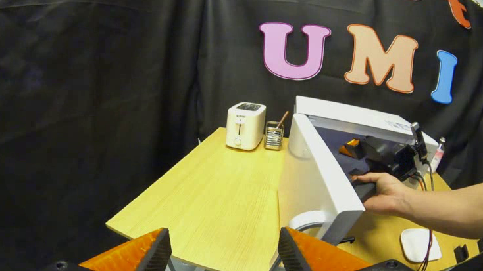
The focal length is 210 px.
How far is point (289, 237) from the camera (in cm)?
12.8
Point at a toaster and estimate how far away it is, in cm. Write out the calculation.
Location: (247, 113)
Edges: (226, 124), (263, 127)
Apparent size = √((263 − 226)² + (127 − 124)²) = 37 px
Real size ≈ 13.6 cm
Distance from the camera = focal length × real size / apparent size = 210 × 13.6 / 37 = 77.2 cm
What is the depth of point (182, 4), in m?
0.703
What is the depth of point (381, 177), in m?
0.269
